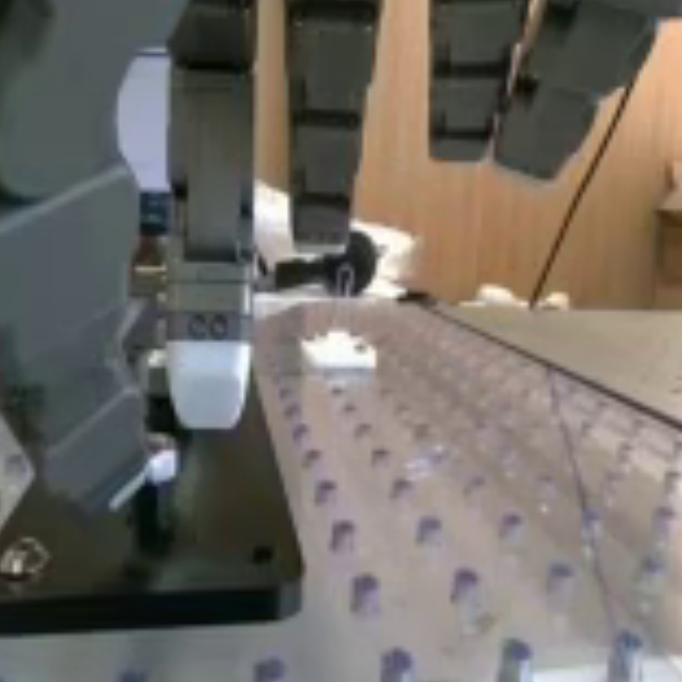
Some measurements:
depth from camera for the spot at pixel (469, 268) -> about 2.97 m
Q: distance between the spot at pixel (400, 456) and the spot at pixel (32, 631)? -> about 0.13 m
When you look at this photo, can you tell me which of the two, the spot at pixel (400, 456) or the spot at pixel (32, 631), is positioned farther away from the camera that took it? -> the spot at pixel (400, 456)
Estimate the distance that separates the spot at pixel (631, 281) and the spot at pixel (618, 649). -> about 3.47 m
